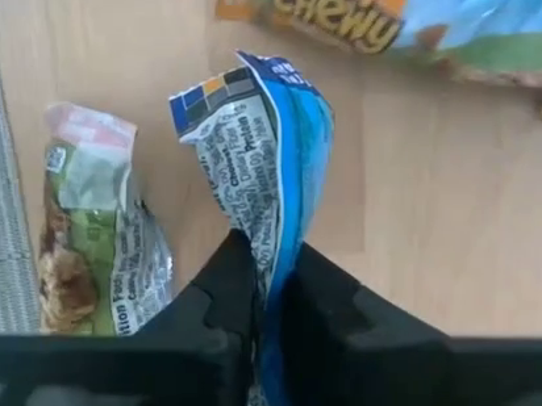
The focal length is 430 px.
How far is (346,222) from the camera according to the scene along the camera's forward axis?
0.14m

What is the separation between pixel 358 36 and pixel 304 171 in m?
0.05

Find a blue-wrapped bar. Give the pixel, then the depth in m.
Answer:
(261,150), 0.087 m

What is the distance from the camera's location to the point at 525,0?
0.372ft

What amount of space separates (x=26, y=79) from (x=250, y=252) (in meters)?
0.09

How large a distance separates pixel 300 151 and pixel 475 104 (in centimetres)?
8.4

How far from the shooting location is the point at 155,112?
0.411 feet

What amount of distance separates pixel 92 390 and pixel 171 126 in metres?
0.10

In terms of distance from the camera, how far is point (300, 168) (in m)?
0.09

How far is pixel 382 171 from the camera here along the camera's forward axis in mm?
142

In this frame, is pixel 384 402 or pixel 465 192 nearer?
pixel 384 402

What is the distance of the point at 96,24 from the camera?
0.12 m

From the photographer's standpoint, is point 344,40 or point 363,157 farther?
point 363,157

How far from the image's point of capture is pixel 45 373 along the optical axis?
0.03 m

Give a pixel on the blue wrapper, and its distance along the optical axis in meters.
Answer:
(267, 252), 0.087 meters

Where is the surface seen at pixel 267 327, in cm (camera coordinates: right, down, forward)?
(-0.1, 2.5, 8.7)

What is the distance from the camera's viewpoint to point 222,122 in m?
0.09

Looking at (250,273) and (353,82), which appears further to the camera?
(353,82)

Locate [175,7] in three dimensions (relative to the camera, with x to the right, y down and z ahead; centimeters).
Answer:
(-2.8, -5.8, 12.0)
